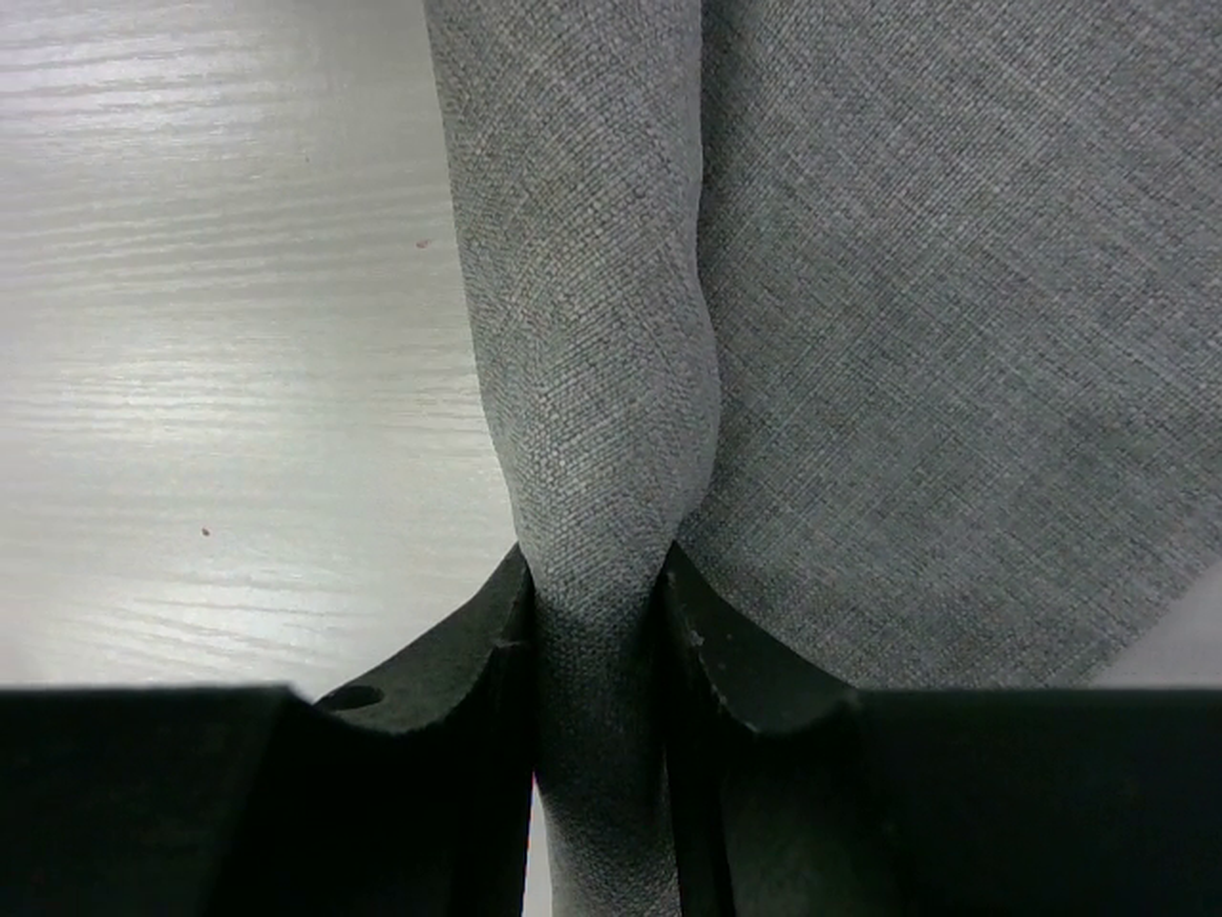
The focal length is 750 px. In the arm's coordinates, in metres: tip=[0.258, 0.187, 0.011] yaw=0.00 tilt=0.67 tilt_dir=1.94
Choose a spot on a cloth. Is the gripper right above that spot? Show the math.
Cloth: pixel (846, 281)
Spot straight below the gripper: (607, 552)
Gap right in the image ≈ 0.043 m
Gap up in the image ≈ 0.055 m
Image right, in the arm's axes = (cos(yaw), sin(yaw)) = (cos(0.00), sin(0.00)) = (1.000, 0.000)
Image up, in the arm's axes = (-sin(yaw), cos(yaw)) = (0.000, 1.000)
Move = gap right · image right + gap up · image up = 0.043 · (1.000, 0.000) + 0.055 · (0.000, 1.000) = (0.043, 0.055) m
Target = tip + move = (0.258, 0.187) + (0.043, 0.055) = (0.301, 0.242) m
Length of the move = √(0.043² + 0.055²) = 0.070 m
Lined up (within 0.02 m)? 0.070 ≥ 0.02, so no
